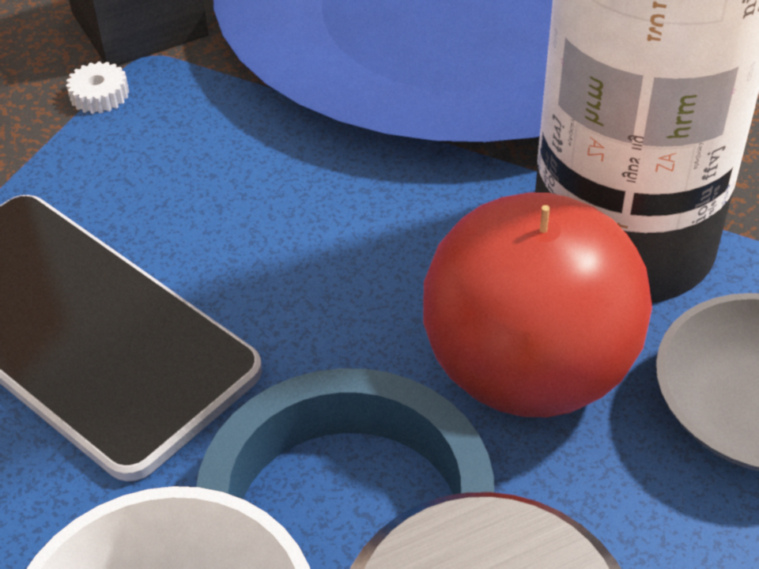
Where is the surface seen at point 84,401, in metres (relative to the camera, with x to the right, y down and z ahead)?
(-0.107, 0.043, 0.455)

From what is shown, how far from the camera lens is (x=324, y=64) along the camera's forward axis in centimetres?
58.4

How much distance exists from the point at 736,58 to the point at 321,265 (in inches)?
7.26

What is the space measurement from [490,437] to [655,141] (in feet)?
0.39

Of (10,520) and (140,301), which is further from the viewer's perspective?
(140,301)

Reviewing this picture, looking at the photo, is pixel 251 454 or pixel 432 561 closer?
pixel 432 561

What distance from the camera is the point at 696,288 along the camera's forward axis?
497 millimetres

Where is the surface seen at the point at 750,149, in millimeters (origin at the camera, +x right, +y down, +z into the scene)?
(163, -59, 553)

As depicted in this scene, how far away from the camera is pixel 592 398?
0.43 m

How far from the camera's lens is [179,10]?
0.60m

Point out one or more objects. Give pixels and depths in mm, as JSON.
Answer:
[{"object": "phone", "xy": [107, 344], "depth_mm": 473}]

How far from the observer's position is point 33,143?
0.57m

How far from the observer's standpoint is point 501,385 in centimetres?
41.9

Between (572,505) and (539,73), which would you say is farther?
(539,73)

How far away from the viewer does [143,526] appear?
0.31 m

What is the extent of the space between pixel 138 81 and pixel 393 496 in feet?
0.86

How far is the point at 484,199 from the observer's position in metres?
0.53

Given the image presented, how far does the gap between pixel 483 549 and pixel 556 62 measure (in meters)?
0.21
